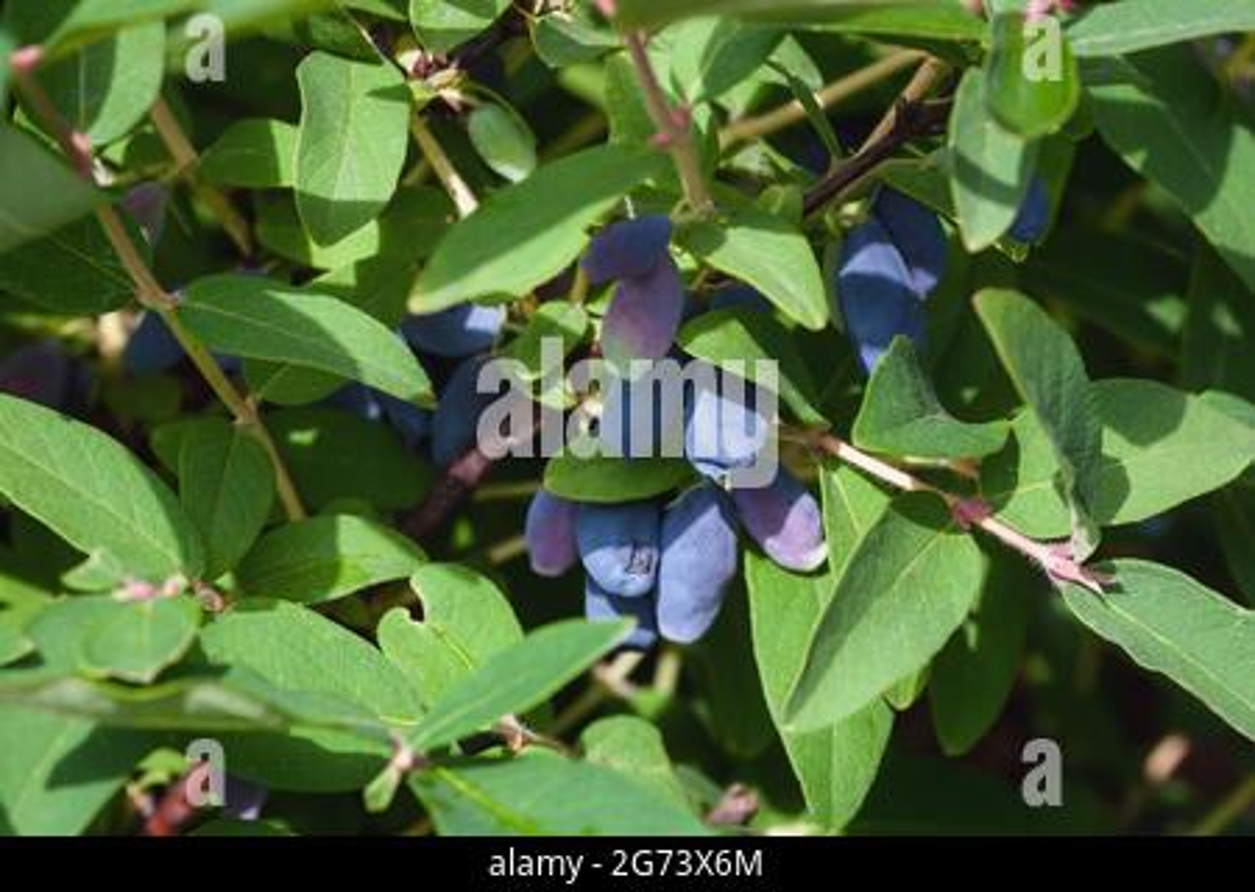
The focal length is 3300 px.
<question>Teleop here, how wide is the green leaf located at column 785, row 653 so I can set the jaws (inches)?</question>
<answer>Roughly 0.6 in.</answer>
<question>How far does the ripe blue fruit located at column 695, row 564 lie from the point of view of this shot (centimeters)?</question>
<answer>It's 40.6 cm away.</answer>
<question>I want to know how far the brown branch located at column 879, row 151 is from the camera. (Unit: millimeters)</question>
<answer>401 mm, roughly.</answer>
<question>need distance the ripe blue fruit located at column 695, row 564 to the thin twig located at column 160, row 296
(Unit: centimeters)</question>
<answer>7.3 cm</answer>
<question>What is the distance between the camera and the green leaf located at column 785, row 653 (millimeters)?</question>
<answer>The camera is 406 mm from the green leaf located at column 785, row 653.</answer>
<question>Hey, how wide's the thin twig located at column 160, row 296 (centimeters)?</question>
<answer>0.3 cm or so.</answer>
